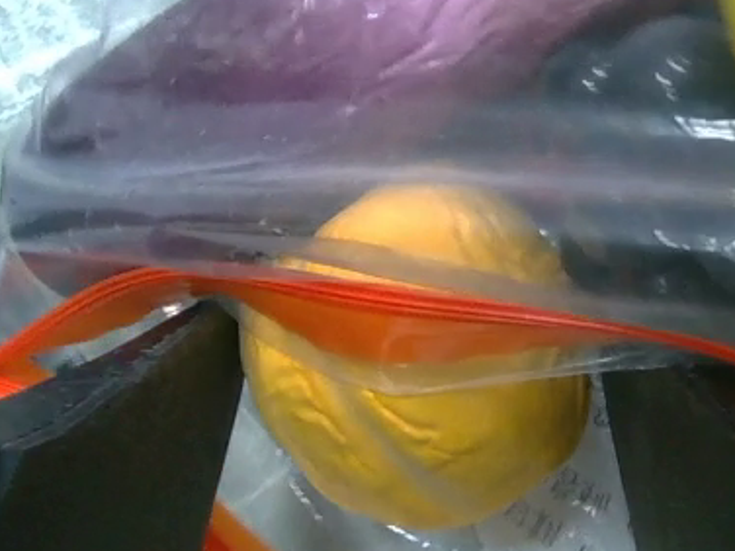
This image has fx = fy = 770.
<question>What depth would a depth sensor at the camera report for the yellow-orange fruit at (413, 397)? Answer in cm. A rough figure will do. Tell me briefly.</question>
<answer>12 centimeters or so.</answer>
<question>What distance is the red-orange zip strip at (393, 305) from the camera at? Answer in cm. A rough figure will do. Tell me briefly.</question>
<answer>Maybe 11 centimeters.</answer>
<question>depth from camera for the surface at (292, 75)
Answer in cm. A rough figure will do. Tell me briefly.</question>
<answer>Depth: 13 centimeters.</answer>
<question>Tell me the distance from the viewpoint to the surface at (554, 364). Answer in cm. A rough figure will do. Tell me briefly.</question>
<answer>Close to 12 centimeters.</answer>
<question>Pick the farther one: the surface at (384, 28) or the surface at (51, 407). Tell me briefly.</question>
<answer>The surface at (384, 28) is further away.</answer>
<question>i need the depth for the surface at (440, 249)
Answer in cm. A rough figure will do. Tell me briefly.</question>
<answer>Somewhere near 12 centimeters.</answer>
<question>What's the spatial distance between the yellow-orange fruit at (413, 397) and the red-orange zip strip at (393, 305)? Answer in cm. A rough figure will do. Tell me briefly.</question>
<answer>Approximately 2 centimeters.</answer>
